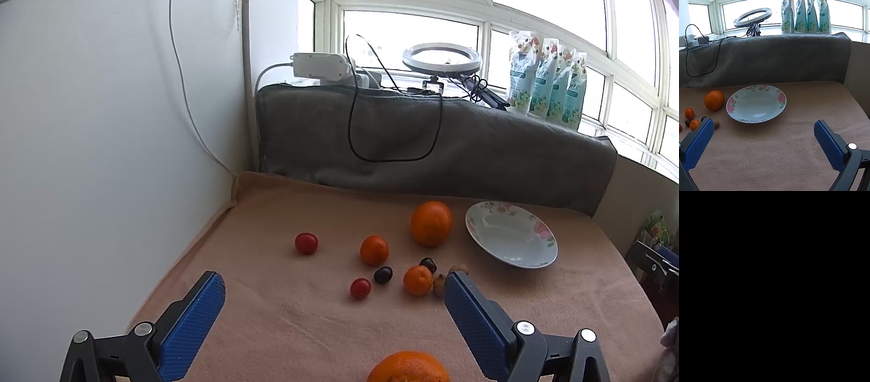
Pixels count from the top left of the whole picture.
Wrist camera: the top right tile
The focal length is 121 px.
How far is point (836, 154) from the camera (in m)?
0.06
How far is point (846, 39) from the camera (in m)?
0.34
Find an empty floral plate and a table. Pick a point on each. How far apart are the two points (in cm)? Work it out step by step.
Empty floral plate: pixel (756, 105), depth ≈ 37.6 cm
Table: pixel (782, 167), depth ≈ 19.7 cm
Difference in the image plane ≈ 11.4 cm
Depth difference = 37.6 - 19.7 = 17.9 cm
Straight-line distance = √(difference in the image plane² + depth difference²) = √(11.4² + 17.9²) = 21.2 cm
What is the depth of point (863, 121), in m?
0.24
